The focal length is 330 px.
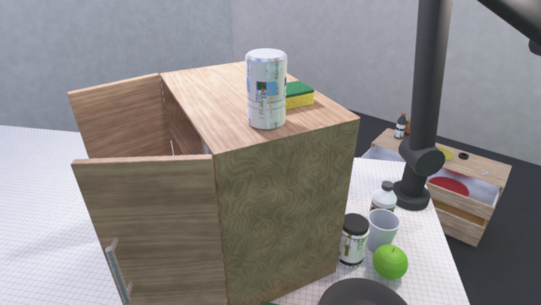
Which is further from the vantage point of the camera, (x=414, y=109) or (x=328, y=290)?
(x=414, y=109)

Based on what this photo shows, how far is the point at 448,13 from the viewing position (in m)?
0.74

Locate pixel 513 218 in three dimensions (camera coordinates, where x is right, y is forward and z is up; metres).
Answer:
(1.704, 2.348, -0.464)

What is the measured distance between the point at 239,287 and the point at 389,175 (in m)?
0.72

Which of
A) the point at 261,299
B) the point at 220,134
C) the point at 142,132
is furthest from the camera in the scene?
the point at 142,132

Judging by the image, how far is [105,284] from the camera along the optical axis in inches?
31.44

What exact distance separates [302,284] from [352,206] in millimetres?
318

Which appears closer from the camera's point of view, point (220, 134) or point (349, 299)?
point (220, 134)

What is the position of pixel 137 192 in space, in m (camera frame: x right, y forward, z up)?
(-0.205, 0.514, -0.061)

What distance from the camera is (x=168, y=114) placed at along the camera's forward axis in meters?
0.87

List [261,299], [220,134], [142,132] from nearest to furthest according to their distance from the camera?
[220,134]
[261,299]
[142,132]

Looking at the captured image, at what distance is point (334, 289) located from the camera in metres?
0.77

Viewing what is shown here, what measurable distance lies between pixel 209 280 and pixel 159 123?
428 mm

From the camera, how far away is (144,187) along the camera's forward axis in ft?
1.68

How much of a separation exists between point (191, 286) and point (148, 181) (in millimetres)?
252

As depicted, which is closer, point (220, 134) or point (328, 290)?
point (220, 134)

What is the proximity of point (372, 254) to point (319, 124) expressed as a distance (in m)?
0.47

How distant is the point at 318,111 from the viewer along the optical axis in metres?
0.64

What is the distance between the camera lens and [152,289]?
0.64m

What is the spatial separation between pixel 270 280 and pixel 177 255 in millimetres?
229

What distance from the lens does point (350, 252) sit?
0.81m

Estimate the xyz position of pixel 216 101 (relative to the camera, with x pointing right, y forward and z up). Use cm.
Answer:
(-10.9, 67.3, 10.2)

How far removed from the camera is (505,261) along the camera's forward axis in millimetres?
2033
